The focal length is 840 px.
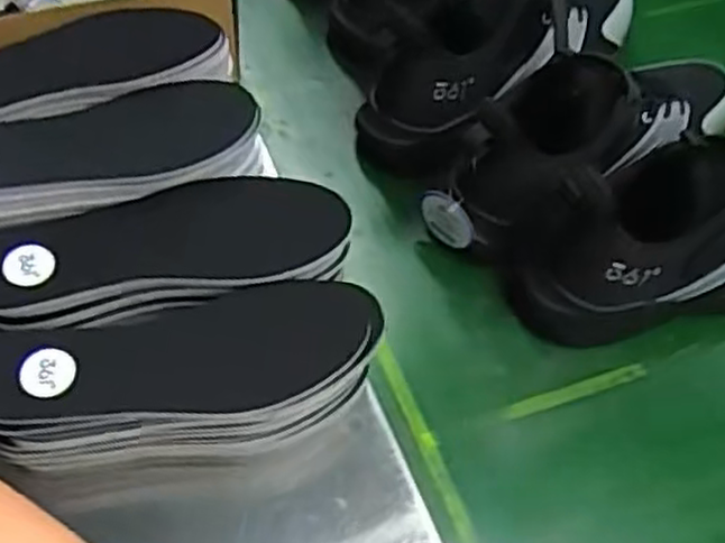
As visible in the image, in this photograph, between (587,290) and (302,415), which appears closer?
(302,415)

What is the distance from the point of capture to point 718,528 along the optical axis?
1.679 feet

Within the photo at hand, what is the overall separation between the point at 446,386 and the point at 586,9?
34.2 centimetres

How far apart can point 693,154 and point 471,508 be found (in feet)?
0.840

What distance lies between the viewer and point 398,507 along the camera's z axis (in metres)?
0.477

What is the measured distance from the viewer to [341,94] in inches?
26.68

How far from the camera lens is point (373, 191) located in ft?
2.140

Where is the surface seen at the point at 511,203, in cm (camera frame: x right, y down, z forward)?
(10.2, -4.7, 57.2)

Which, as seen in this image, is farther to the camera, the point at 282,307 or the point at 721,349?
the point at 721,349

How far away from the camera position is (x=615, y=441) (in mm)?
541

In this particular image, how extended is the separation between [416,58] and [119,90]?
199mm

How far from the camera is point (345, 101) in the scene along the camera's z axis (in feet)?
2.200

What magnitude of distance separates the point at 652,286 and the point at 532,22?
8.94 inches

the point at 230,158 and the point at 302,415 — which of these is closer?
the point at 302,415

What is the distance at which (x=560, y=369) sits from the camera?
1.844 feet

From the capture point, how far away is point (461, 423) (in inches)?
21.18

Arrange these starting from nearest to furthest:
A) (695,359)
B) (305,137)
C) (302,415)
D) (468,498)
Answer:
(302,415)
(468,498)
(695,359)
(305,137)

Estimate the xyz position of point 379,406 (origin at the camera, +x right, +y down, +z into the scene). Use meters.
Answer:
(0.011, 0.083, 0.514)

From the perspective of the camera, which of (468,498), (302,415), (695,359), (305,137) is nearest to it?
(302,415)

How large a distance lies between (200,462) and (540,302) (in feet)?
0.788

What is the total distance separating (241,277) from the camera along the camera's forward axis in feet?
1.557

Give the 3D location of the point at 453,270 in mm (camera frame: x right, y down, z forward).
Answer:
(65, 0, 597)

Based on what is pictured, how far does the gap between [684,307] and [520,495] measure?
18.5cm
